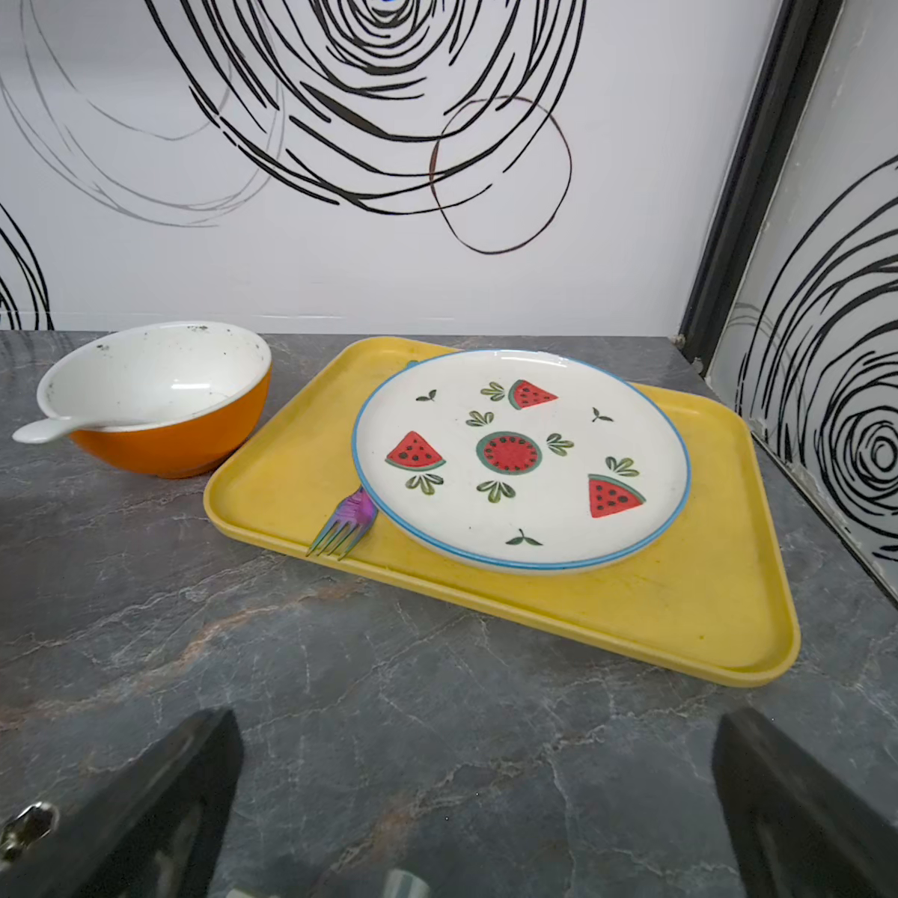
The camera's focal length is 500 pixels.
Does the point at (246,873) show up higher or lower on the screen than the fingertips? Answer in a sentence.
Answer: The point at (246,873) is lower in the picture.
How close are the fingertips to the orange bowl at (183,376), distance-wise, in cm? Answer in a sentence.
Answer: The gap from the gripper tips to the orange bowl at (183,376) is around 32.2 centimeters.
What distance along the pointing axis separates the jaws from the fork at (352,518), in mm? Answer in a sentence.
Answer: Projected onto the approach axis, the distance from the fingertips to the fork at (352,518) comes to 168 millimeters.
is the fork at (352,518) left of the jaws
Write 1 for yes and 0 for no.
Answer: 1
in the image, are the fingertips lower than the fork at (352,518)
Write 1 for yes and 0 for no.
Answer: 1.
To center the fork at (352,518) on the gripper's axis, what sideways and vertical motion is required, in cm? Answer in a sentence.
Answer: To line the gripper up with the fork at (352,518) in its own frame, it should move 6.9 centimeters left and 6.8 centimeters down.
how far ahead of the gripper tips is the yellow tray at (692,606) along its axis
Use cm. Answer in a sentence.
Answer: The along-axis distance from the fingertips to the yellow tray at (692,606) works out to 12.7 centimeters.
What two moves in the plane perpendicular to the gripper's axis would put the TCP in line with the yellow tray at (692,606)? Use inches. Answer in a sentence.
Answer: In the gripper's frame, pointing the fingers straight at the yellow tray at (692,606) calls for a shift of 4.1 inches right and 3.5 inches down.
